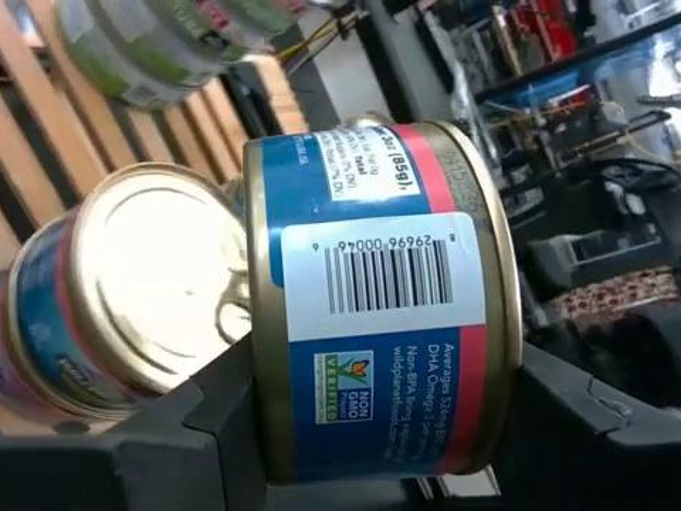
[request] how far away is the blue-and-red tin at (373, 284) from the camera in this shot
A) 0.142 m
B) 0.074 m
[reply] B
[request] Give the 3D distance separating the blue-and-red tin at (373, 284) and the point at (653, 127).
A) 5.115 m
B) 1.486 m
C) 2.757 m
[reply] A
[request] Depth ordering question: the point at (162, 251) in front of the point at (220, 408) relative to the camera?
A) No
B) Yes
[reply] A
